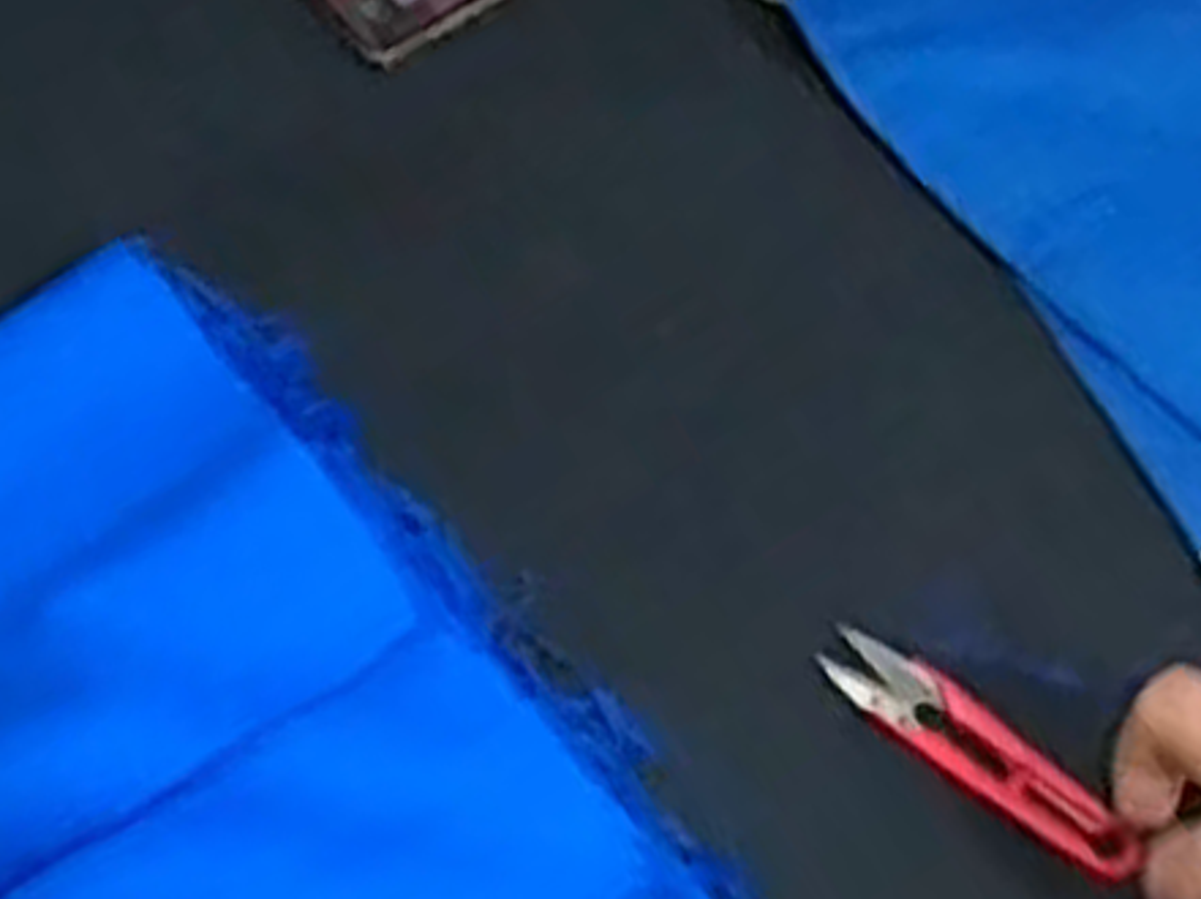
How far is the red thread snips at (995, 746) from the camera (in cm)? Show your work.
Edges: (840, 636), (1142, 862)
Physical size ~ 11.2 cm
Apparent size = sqrt((1142 - 840)**2 + (862 - 636)**2) = 377 px
Focal length ~ 2070 px
Distance from the camera = focal length * physical size / apparent size = 2070 * 11.2 / 377 = 61.5 cm
